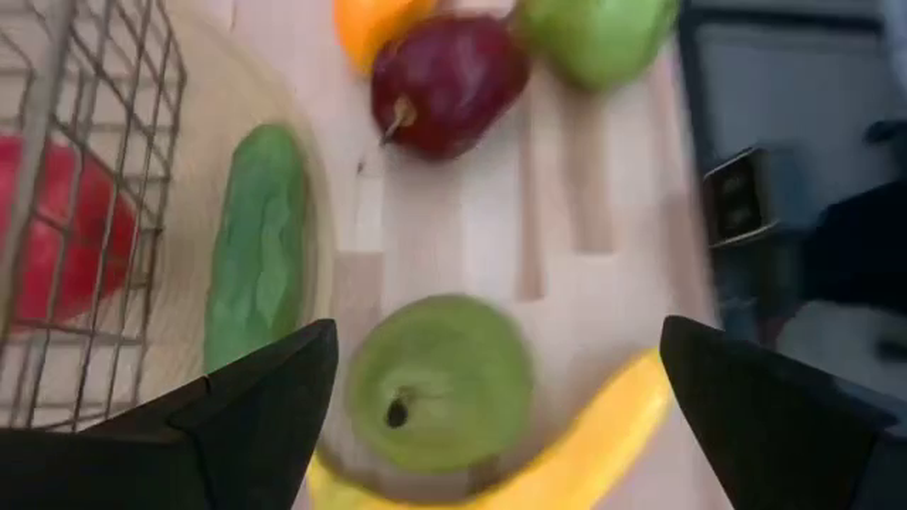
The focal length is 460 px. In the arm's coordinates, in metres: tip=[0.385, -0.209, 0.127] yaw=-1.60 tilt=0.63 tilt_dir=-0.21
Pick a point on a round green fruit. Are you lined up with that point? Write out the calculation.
Round green fruit: at (441, 383)
Where the gripper would land if lowered straight down: (463, 356)
Error right in the picture: about -0.009 m
Error up in the picture: about -0.010 m
Picture right, in the arm's axes = (cos(yaw), sin(yaw)) = (cos(-1.60), sin(-1.60)) = (-0.029, -1.000)
Picture up, in the arm's axes = (-sin(yaw), cos(yaw)) = (1.000, -0.029)
Move = error right * picture right + error up * picture up = -0.009 * (-0.029, -1.000) + (-0.010) * (1.000, -0.029) = (-0.010, 0.009) m
Target = tip + move = (0.385, -0.209) + (-0.010, 0.009) = (0.375, -0.200) m
Distance to move = sqrt((-0.010)^2 + 0.009^2) = 0.013 m
Lined up (within 0.02 m)? 0.013 < 0.02, so yes
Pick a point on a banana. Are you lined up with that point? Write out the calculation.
Banana: at (569, 454)
Where the gripper would land if lowered straight down: (463, 356)
Error right in the picture: about 0.050 m
Error up in the picture: about -0.040 m
Picture right, in the arm's axes = (cos(yaw), sin(yaw)) = (cos(-1.60), sin(-1.60)) = (-0.029, -1.000)
Picture up, in the arm's axes = (-sin(yaw), cos(yaw)) = (1.000, -0.029)
Move = error right * picture right + error up * picture up = 0.050 * (-0.029, -1.000) + (-0.040) * (1.000, -0.029) = (-0.041, -0.049) m
Target = tip + move = (0.385, -0.209) + (-0.041, -0.049) = (0.344, -0.258) m
Distance to move = sqrt((-0.041)^2 + (-0.049)^2) = 0.064 m
Lined up (within 0.02 m)? 0.064 >= 0.02, so no
